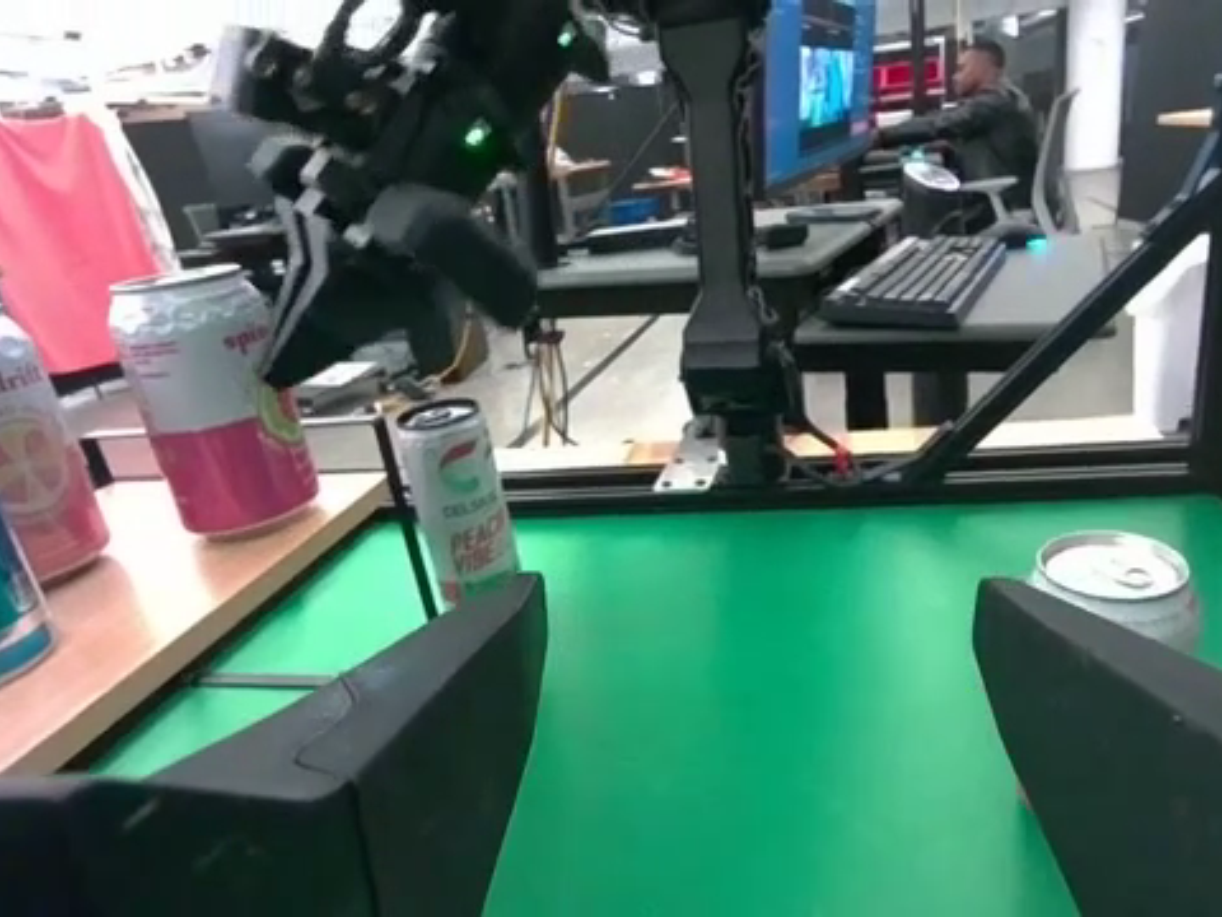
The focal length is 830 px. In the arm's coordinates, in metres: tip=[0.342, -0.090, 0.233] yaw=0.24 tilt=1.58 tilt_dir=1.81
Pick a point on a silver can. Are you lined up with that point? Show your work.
Silver can: pixel (1113, 571)
Going straight down, the gripper lands: below the picture
Gap right in the picture: about 0.147 m
Gap up in the picture: about 0.192 m
Picture right, in the arm's axes = (cos(yaw), sin(yaw)) = (cos(0.24), sin(0.24)) = (0.971, 0.238)
Picture up, in the arm's axes = (-sin(yaw), cos(yaw)) = (-0.238, 0.971)
Move = gap right * picture right + gap up * picture up = 0.147 * (0.971, 0.238) + 0.192 * (-0.238, 0.971) = (0.097, 0.221) m
Goal = tip + move = (0.342, -0.090) + (0.097, 0.221) = (0.439, 0.131) m
Length of the move = sqrt(0.097^2 + 0.221^2) = 0.241 m
Lined up (within 0.02 m)? 0.241 >= 0.02, so no
